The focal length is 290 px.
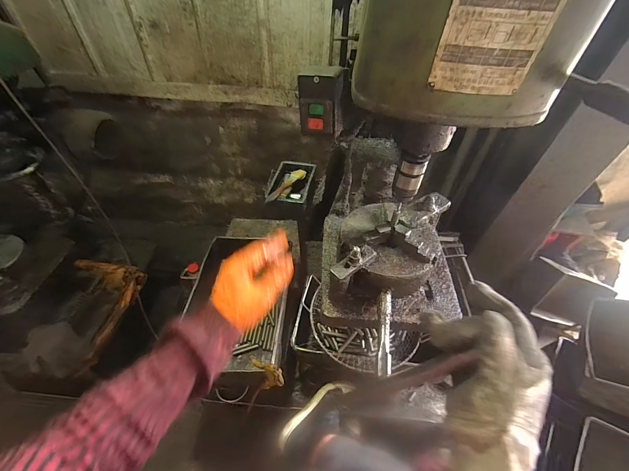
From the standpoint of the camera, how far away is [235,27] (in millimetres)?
1077

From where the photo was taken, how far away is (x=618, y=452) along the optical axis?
1.005 meters

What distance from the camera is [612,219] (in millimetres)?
1789

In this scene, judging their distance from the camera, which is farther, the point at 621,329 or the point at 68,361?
the point at 621,329

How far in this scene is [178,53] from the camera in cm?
114.5

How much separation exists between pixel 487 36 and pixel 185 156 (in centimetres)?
159.7

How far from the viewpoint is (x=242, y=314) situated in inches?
15.29

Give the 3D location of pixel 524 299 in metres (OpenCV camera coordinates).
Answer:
(1.039, 0.318, 1.427)

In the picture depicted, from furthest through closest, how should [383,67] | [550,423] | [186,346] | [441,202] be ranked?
[550,423]
[441,202]
[186,346]
[383,67]

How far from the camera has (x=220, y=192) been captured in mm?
1772

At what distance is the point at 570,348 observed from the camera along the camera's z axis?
1263mm

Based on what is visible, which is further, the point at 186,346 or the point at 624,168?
the point at 624,168

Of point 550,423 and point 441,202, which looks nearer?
point 441,202

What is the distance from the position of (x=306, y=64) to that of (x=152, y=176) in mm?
1055

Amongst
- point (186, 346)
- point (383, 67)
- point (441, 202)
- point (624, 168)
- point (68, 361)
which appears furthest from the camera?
point (624, 168)

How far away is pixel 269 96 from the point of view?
1.285m

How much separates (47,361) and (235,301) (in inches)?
34.61

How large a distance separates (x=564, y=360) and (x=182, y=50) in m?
2.056

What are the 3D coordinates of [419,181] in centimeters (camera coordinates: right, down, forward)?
(16.9, -8.7, 46.5)

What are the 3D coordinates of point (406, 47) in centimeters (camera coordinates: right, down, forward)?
(8.5, -17.3, 26.5)

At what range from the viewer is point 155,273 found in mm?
1977

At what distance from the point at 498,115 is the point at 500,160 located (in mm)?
1209

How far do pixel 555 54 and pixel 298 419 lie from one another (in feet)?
2.870
